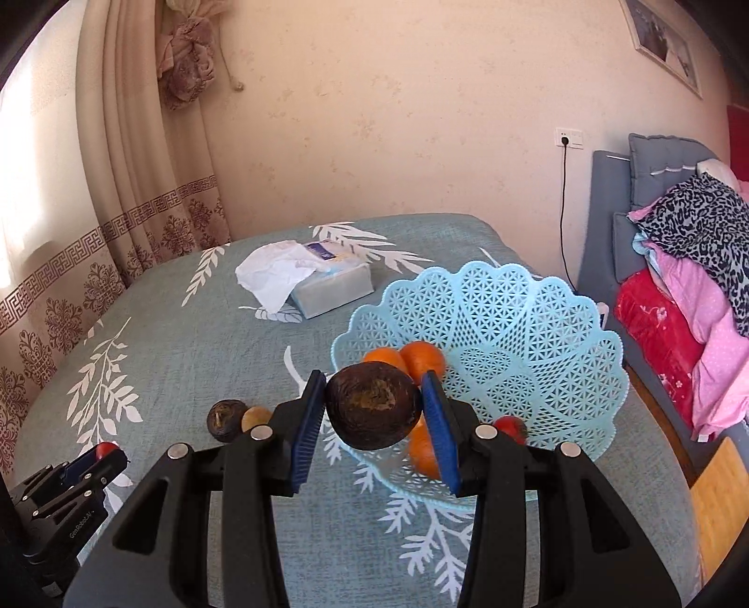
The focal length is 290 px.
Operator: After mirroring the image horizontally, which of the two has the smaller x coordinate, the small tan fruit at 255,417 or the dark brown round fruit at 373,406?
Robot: the dark brown round fruit
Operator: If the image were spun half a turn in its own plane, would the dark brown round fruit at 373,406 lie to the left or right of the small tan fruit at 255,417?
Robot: left
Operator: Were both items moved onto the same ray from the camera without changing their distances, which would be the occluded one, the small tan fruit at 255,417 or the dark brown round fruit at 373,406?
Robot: the small tan fruit
